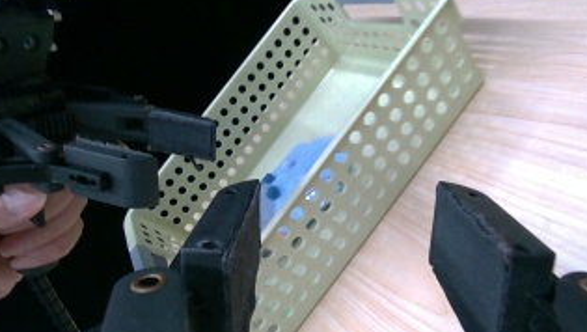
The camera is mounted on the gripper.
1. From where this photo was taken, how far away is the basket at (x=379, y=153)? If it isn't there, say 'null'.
Approx. 269 millimeters
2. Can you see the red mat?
No
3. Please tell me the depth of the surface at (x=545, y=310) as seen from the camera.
Approx. 63 millimeters
